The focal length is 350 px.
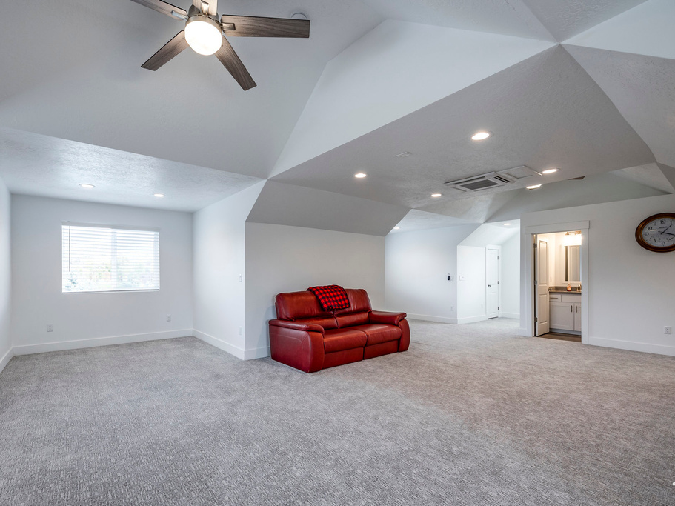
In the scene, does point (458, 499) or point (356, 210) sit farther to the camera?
point (356, 210)

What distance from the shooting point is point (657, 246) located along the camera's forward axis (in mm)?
5451

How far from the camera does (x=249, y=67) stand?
305 centimetres

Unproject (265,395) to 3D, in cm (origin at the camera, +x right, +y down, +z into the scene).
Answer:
(-74, 145, 356)

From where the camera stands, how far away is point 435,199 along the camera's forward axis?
5.74 metres

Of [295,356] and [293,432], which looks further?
[295,356]

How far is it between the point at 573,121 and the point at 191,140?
3361 mm

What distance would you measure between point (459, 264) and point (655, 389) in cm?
465

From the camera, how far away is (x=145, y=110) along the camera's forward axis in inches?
121

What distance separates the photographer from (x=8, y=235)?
189 inches

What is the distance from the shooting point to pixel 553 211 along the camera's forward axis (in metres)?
6.64

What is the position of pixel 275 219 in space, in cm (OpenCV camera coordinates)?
(-94, -50, 522)

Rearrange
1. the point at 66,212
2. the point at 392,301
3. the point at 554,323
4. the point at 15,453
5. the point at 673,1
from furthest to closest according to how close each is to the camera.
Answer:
the point at 392,301, the point at 554,323, the point at 66,212, the point at 15,453, the point at 673,1

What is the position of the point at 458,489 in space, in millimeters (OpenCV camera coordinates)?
(698, 1372, 2066)

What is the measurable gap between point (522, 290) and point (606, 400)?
3653mm

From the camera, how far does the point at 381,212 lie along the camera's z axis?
20.3 feet

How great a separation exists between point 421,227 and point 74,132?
7.11m

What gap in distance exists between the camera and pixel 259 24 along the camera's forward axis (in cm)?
204

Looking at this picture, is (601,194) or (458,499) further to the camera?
(601,194)

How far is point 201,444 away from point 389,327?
327 centimetres

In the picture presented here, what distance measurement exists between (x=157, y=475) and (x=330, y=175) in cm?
329

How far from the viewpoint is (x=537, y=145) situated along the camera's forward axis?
3241mm

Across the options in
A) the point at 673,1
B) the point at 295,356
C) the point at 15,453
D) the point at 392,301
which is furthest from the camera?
the point at 392,301
